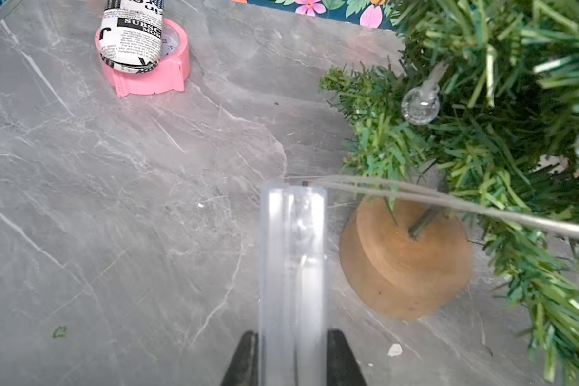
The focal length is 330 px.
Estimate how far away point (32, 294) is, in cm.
24.9
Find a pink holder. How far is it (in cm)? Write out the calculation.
Pixel: (163, 79)
Endpoints: (117, 93), (187, 45)
Span in pixels = sqrt((187 - 117)^2 + (93 - 45)^2) = 85 px
Physical span ≈ 9.7 cm
Distance from the camera = focal length * physical span / span in pixels = 330 * 9.7 / 85 = 37.7 cm
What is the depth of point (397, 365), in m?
0.268
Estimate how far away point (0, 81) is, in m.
0.367
